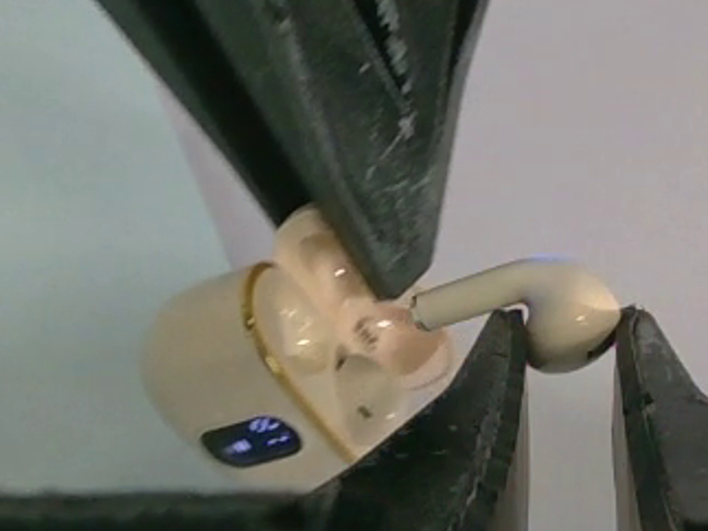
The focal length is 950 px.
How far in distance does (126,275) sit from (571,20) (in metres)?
0.340

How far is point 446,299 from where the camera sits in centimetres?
14.4

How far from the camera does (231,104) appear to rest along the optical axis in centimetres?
18.6

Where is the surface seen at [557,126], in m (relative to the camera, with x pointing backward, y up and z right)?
(-0.649, 0.098, 0.143)

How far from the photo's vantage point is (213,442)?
0.189 m

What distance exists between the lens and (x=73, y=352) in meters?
0.578

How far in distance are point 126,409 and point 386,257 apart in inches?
17.48

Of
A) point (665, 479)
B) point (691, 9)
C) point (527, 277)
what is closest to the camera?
point (665, 479)

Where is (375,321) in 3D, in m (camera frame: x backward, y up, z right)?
(-0.188, -0.011, 0.005)

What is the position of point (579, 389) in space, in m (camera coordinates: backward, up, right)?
(-0.648, -0.087, 0.157)

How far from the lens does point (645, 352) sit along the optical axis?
0.379 ft

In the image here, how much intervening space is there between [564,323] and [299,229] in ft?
0.214

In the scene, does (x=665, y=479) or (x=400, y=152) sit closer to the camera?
(x=665, y=479)

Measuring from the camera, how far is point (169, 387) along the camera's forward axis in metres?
0.183

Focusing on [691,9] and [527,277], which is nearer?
[527,277]

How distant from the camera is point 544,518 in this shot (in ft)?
2.158

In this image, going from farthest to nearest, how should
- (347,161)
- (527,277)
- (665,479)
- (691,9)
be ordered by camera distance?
(691,9) → (347,161) → (527,277) → (665,479)

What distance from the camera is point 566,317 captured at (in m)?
0.131

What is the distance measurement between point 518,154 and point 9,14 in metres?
0.341

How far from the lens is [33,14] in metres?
0.682

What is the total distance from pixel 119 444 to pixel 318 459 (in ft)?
1.345

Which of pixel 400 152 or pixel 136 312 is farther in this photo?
pixel 136 312

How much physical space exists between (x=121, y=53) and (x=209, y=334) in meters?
0.621
